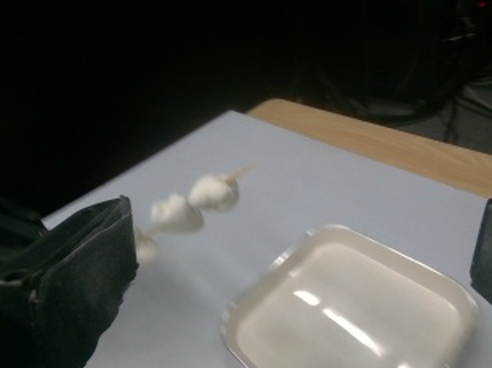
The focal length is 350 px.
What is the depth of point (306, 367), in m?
0.25
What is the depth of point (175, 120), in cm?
111.4
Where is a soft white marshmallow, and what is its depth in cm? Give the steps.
Pixel: (177, 216)
Endpoints: (151, 212), (199, 212)
Size in the image = 199 - 151 = 48 px
Real size ≈ 2.5 cm
Distance = focal length * real size / size in the image = 350 * 2.5 / 48 = 18.2 cm
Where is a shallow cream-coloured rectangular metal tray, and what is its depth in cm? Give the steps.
Pixel: (351, 316)
Endpoints: (231, 304), (475, 304)
Size in the image = 475 - 231 = 244 px
Real size ≈ 18.2 cm
Distance = focal length * real size / size in the image = 350 * 18.2 / 244 = 26.1 cm
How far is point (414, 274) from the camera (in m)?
0.28
